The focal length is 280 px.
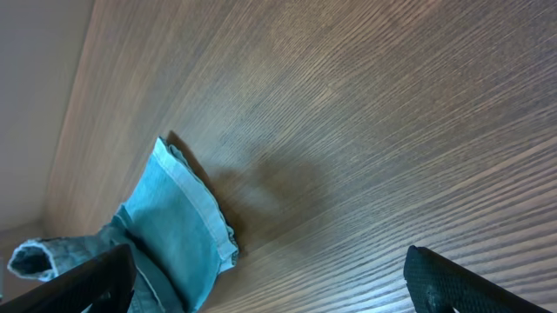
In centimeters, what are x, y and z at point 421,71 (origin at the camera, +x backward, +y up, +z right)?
(-21.6, 6.5, 11.2)

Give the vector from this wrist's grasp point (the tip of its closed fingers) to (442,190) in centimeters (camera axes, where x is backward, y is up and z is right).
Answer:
(-13.1, 0.7, 13.4)

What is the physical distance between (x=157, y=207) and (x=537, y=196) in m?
0.414

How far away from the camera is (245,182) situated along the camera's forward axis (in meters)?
0.346

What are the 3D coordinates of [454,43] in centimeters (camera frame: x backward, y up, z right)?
(-20.1, 8.1, 12.8)

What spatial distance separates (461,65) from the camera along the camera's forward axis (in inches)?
7.92

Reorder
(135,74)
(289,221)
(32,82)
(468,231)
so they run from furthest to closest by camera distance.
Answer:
1. (32,82)
2. (135,74)
3. (289,221)
4. (468,231)

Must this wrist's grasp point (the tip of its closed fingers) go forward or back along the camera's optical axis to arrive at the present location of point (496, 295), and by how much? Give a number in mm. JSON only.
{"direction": "back", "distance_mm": 34}

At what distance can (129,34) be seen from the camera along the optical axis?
411 mm

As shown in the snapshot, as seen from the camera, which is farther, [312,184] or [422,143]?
[312,184]

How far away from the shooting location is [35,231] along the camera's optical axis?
879 millimetres

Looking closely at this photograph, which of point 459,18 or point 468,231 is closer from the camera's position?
point 459,18

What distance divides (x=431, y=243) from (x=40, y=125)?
0.722 meters

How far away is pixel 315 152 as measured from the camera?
283 mm

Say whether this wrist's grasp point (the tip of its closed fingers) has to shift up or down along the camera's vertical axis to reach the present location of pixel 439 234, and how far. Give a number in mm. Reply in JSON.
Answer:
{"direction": "down", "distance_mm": 31}

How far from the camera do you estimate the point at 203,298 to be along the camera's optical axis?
1.286ft

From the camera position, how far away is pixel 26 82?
18.86 inches

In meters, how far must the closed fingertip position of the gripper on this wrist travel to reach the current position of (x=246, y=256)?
0.300

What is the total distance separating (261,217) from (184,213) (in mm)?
117

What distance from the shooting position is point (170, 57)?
0.373m

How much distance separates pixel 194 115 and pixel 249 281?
23.6 cm

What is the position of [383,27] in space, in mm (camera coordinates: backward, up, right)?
(-224, 103, 86)

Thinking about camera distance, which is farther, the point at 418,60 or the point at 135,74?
the point at 135,74

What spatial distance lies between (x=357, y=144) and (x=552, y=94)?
0.132 meters

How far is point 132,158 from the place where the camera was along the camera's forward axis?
0.486 m

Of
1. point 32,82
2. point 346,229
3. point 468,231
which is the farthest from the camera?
point 32,82

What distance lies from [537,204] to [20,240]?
1.182 meters
